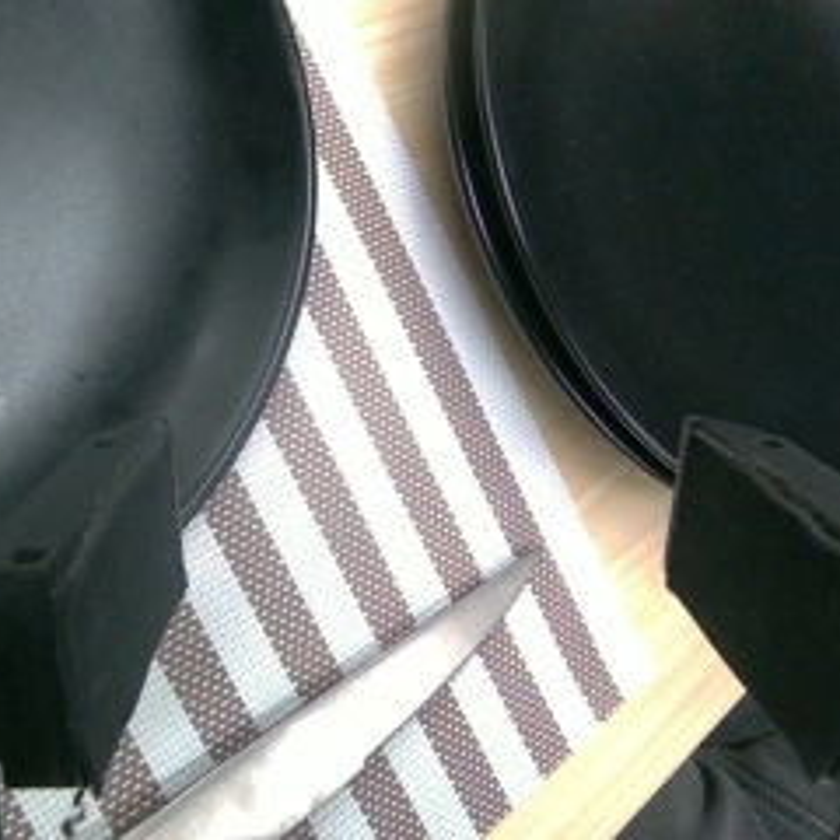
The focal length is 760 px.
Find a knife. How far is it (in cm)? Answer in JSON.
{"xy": [344, 719], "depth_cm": 17.2}
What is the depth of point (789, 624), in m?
0.078
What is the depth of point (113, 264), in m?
0.154
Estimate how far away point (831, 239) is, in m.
0.257
